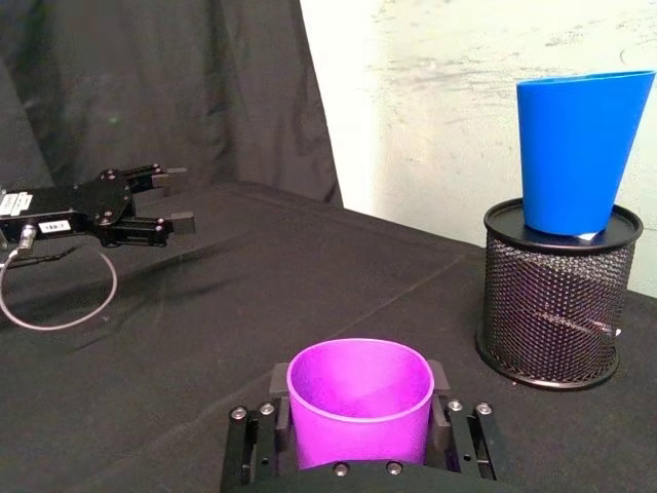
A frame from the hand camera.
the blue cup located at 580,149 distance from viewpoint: 20 cm
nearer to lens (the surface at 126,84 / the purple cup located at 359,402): the purple cup located at 359,402
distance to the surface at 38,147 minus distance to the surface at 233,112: -18 cm
